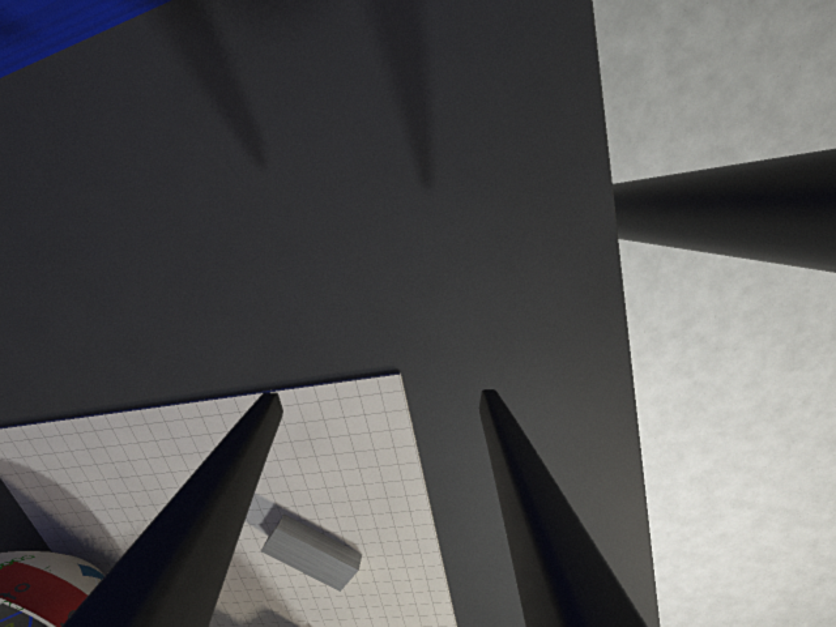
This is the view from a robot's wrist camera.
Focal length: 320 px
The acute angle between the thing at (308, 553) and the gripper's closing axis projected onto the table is 32 deg.
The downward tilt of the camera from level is 72 deg.
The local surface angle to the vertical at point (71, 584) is 34 deg.
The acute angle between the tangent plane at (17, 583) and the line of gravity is 14 deg.
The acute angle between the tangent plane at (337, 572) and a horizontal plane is 0 deg.
